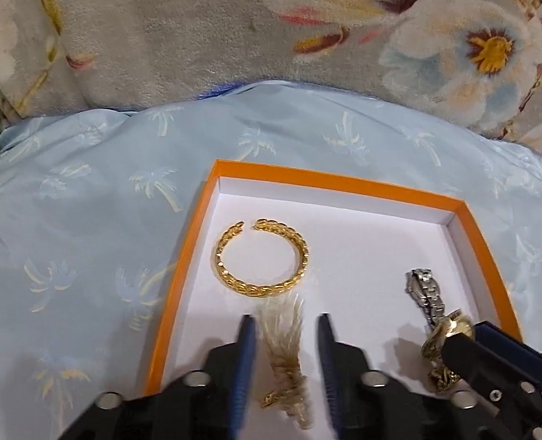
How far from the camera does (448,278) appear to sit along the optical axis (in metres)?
0.19

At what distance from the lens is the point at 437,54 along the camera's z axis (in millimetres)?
253

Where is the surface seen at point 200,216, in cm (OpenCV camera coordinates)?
(-4.3, -0.3, 17.8)

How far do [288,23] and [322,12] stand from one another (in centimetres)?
3.5

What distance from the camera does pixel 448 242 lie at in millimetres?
217

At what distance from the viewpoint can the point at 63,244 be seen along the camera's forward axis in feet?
0.57

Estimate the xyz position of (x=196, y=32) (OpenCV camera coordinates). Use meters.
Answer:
(-0.076, -0.189, 0.250)

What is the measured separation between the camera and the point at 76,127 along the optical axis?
25.8 cm

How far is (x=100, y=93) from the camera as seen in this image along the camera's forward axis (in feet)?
0.91

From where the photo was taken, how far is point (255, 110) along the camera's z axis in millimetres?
278

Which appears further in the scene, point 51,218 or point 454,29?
point 454,29

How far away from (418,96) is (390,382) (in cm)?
33.2

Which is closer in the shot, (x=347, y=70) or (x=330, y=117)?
(x=330, y=117)

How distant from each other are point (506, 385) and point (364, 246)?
0.455 feet

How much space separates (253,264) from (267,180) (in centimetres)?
6.6

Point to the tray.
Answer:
[336, 182]

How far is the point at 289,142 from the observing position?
0.842 feet

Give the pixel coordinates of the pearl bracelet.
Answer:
(286, 367)

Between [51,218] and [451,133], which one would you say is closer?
[51,218]
